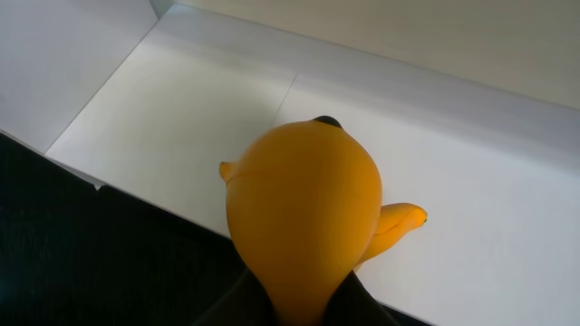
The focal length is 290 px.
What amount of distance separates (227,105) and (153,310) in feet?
0.650

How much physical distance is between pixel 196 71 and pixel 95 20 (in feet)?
0.281

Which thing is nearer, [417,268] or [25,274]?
[417,268]

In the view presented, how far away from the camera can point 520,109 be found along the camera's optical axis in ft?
0.783

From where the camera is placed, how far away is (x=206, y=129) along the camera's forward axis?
0.785ft

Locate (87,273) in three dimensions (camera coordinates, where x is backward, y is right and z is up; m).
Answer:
(-0.284, -0.192, -0.107)

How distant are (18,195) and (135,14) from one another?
24.0 cm

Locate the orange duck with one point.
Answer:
(304, 217)

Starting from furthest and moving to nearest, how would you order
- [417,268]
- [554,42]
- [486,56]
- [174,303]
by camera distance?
[174,303], [486,56], [554,42], [417,268]

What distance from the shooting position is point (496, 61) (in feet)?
0.767

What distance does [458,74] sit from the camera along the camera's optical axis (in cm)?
25.6

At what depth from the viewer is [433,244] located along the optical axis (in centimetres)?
19.3

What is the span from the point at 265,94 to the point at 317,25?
0.085m

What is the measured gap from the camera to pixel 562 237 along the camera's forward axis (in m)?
0.192

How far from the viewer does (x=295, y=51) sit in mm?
277

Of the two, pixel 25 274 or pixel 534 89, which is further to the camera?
pixel 25 274

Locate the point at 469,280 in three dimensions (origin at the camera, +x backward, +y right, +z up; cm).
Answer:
(-18.2, 11.6, -7.3)

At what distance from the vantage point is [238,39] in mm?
286
